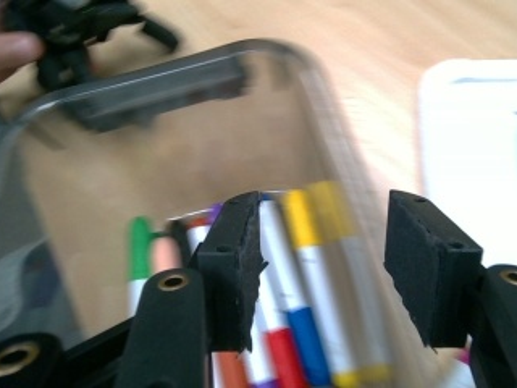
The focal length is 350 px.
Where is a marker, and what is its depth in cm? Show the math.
Location: (281, 269)
Opposite edges: (277, 298), (305, 289)
Span in the image = sqrt((305 - 277)**2 + (298 - 289)**2) = 29 px
Real span ~ 1.9 cm
Depth = focal length * real span / span in the image = 350 * 1.9 / 29 = 22.9 cm
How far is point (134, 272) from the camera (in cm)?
22.9
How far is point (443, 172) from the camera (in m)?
0.264
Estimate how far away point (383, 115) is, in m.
0.302
